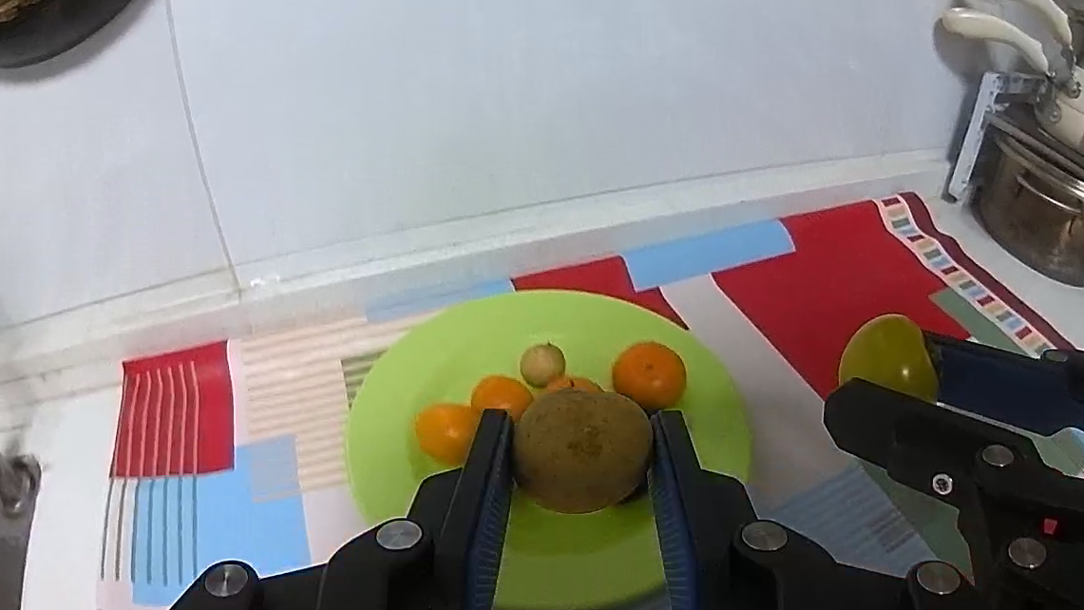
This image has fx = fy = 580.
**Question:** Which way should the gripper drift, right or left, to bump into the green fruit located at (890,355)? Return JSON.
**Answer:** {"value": "right"}

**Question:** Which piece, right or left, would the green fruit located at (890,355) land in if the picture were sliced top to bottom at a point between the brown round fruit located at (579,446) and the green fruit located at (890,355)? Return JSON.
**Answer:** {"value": "right"}

